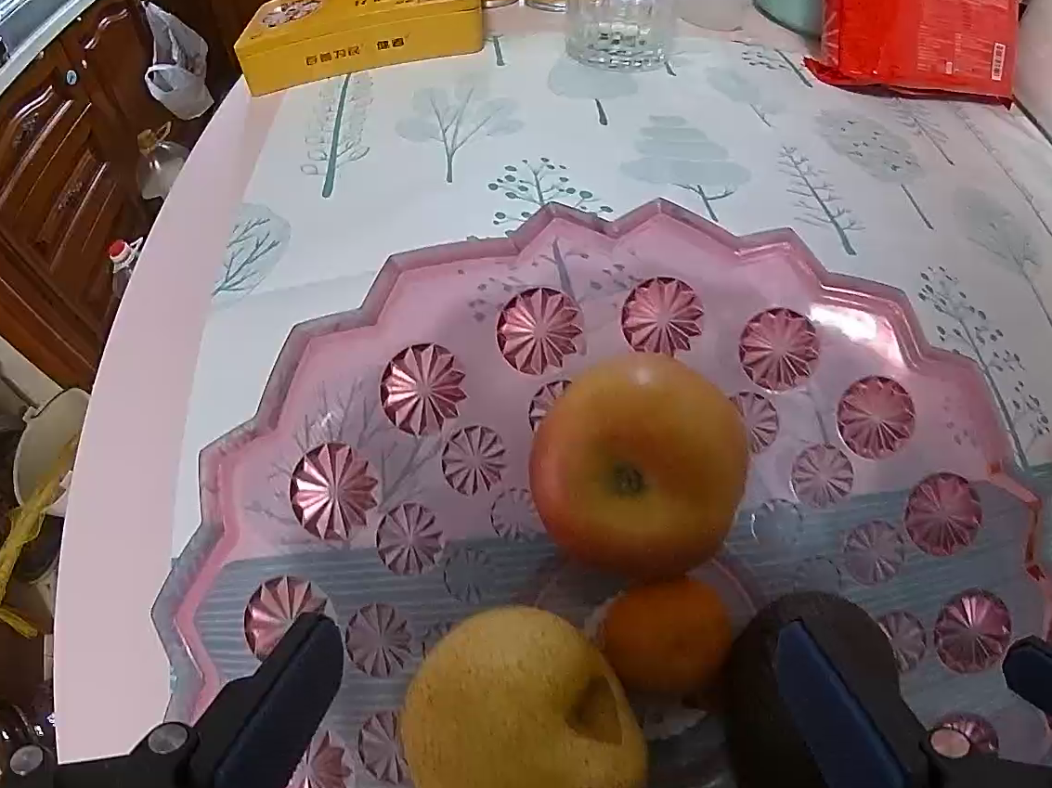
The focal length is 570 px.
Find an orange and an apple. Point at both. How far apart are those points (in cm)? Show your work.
Orange: at (667, 633), depth ≈ 15.6 cm
Apple: at (641, 449), depth ≈ 14.5 cm
Difference across the image ≈ 5.3 cm
Depth difference = 15.6 - 14.5 = 1.1 cm
Straight-line distance = sqrt(difference across the image^2 + depth difference^2) = sqrt(5.3^2 + 1.1^2) = 5.4 cm
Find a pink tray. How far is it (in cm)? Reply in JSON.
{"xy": [372, 495], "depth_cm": 17.3}
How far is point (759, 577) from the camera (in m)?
0.196
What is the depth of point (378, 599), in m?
0.171
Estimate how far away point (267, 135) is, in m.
0.297
